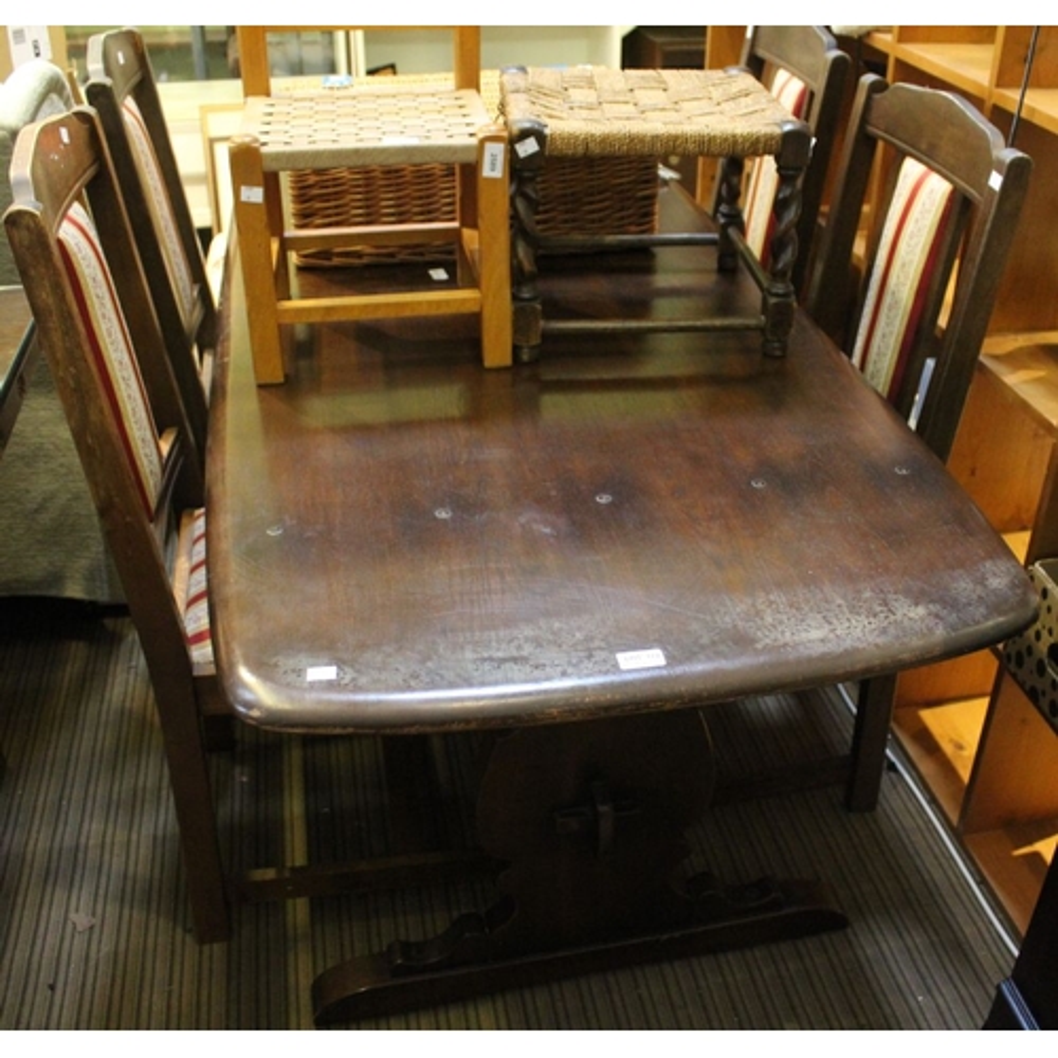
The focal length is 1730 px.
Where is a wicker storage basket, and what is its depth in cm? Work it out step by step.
Location: (436, 193)
Edges: (293, 202), (657, 185)
Size in pixels = sqrt((657 - 293)^2 + (202 - 185)^2) = 364 px
Actual size ≈ 47.5 cm
Depth = focal length * actual size / size in pixels = 1730 * 47.5 / 364 = 225.8 cm
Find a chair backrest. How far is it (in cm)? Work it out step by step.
Location: (157, 208)
Edges: (111, 34), (204, 449)
Size in pixels = sqrt((204 - 111)^2 + (449 - 34)^2) = 425 px
Actual size ≈ 58.7 cm
Depth = focal length * actual size / size in pixels = 1730 * 58.7 / 425 = 238.9 cm
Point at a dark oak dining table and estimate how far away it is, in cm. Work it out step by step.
Location: (576, 587)
Edges: (214, 599), (1020, 574)
Size in pixels = sqrt((1020 - 214)^2 + (599 - 574)^2) = 806 px
Actual size ≈ 83.8 cm
Depth = focal length * actual size / size in pixels = 1730 * 83.8 / 806 = 179.9 cm
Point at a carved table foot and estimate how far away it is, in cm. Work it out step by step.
Location: (580, 874)
Edges: (314, 989), (707, 803)
Size in pixels = sqrt((707 - 314)^2 + (989 - 803)^2) = 435 px
Actual size ≈ 50.2 cm
Depth = focal length * actual size / size in pixels = 1730 * 50.2 / 435 = 199.6 cm
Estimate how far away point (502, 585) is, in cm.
168.1
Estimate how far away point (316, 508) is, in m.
1.776
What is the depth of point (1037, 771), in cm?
225.5
